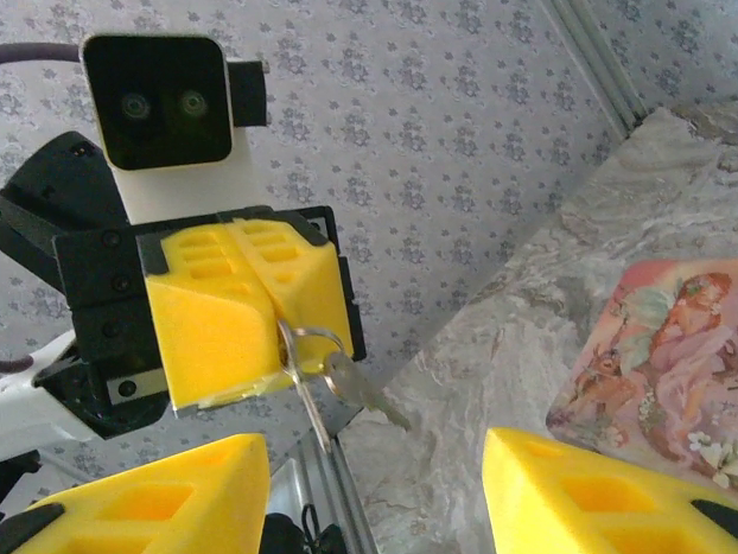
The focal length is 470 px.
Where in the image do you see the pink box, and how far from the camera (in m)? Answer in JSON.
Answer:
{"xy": [666, 371], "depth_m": 0.324}

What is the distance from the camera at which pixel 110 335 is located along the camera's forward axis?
16.1 centimetres

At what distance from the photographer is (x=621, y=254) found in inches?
21.60

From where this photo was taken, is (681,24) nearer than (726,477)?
No

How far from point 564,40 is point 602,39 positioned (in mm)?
53

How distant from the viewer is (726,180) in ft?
1.674

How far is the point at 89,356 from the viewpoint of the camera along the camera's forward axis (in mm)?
160

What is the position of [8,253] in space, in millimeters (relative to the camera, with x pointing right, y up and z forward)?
(-153, 10, 196)

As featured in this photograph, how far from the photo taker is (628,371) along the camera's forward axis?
0.344 meters

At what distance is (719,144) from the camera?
1.822ft

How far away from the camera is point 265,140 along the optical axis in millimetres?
627

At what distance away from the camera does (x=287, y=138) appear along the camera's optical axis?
634mm

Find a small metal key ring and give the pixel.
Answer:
[300, 350]

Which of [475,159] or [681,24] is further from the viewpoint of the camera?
[475,159]

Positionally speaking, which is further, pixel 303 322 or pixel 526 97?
pixel 526 97

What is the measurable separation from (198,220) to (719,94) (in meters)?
0.696

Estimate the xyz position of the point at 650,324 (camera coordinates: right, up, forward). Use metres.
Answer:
(0.220, -0.037, 0.357)

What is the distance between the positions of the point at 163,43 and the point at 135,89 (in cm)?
1.7

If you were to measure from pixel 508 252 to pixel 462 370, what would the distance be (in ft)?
0.834
